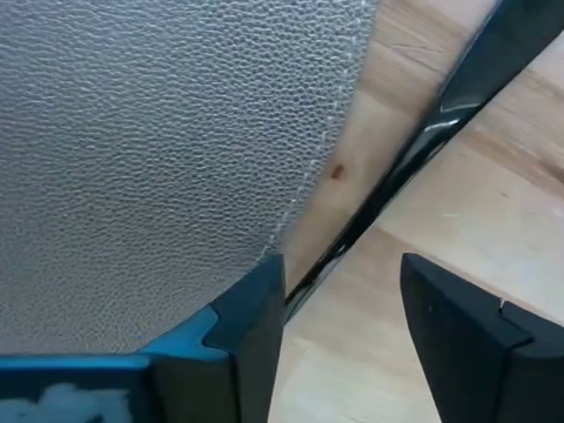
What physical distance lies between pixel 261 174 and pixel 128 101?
38 mm

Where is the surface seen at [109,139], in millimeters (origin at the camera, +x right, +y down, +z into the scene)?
(-44, -19, 102)

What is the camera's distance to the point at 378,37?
0.305ft

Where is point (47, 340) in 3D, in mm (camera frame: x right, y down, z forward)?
(-71, 39, 122)

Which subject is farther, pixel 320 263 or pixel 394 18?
pixel 320 263

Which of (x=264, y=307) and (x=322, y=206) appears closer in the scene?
(x=264, y=307)

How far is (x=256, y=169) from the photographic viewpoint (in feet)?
0.34

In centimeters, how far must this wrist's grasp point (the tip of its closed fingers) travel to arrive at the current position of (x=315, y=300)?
1.7

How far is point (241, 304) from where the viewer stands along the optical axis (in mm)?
75

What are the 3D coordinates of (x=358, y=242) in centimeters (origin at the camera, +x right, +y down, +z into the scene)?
(2.3, 0.9, 11.2)

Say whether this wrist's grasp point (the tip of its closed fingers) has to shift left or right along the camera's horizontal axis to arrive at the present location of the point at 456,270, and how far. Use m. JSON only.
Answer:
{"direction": "right", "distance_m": 0.034}

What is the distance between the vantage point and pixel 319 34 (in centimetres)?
9.2

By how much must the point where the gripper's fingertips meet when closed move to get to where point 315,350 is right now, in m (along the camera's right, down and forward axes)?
(-0.009, 0.028, 0.016)

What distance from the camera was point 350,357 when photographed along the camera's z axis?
0.12 metres

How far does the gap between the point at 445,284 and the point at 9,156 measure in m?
0.11

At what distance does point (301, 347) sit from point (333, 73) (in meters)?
0.08

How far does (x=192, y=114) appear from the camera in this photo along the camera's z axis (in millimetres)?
99

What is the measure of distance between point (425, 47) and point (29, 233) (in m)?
0.12

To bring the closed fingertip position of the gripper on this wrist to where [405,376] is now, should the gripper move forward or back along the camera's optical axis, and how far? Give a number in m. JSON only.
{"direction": "forward", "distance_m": 0.020}

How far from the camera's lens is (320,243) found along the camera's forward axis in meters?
0.11

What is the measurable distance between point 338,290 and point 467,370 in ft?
0.17

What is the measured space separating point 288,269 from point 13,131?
0.08 meters

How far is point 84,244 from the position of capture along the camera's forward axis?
0.11m

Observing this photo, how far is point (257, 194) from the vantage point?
0.348 feet
